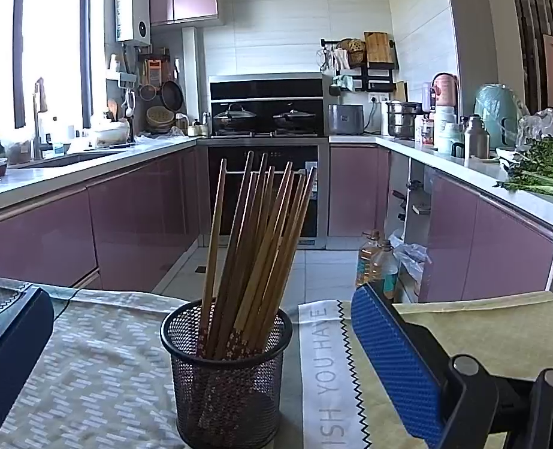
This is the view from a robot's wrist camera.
### How far does the camera sit from pixel x=427, y=356 (meters)?
Pixel x=427, y=356 sits about 0.08 meters away.

### How far does the camera sit from pixel x=85, y=224 (meters)?
Pixel x=85, y=224 sits about 1.13 meters away.

### How far does the camera sit from pixel x=460, y=61 (meters)?
Pixel x=460, y=61 sits about 1.56 meters away.

### How far does the camera sit from pixel x=185, y=220 (meters)?
Pixel x=185, y=220 sits about 2.34 meters away.

